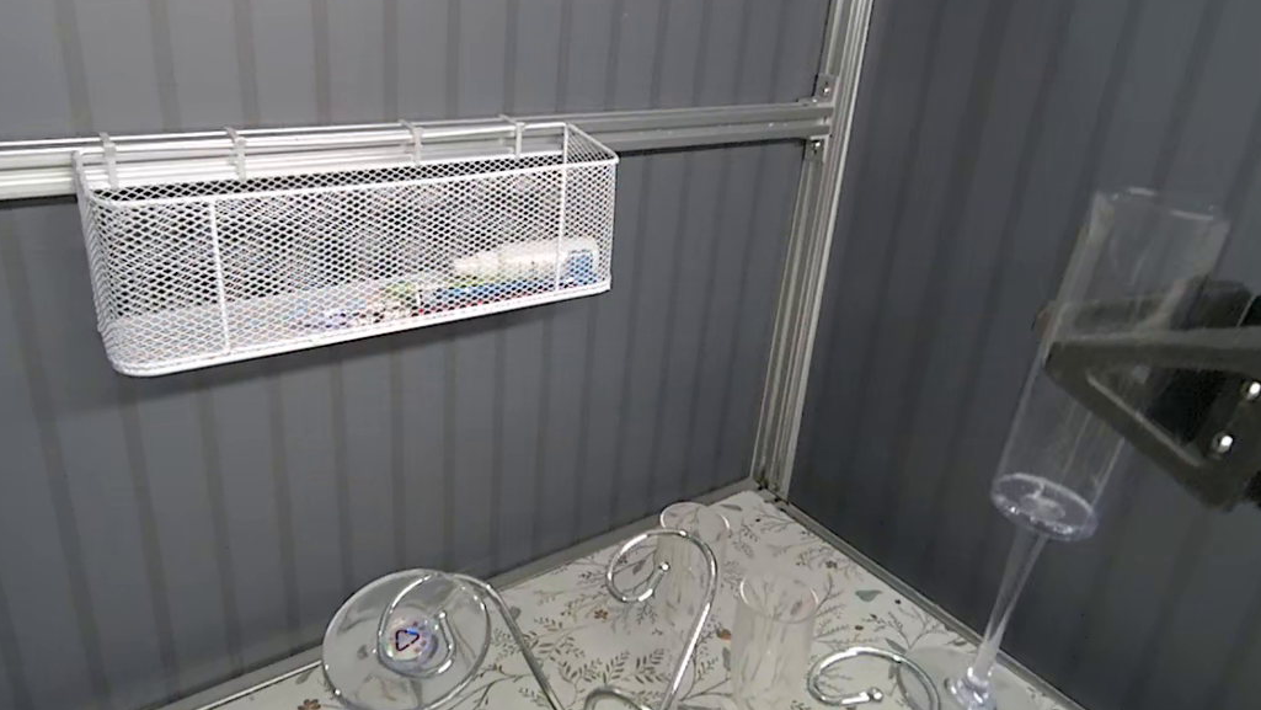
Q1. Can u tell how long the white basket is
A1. approximately 40.1cm

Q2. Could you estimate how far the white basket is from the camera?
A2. approximately 55.3cm

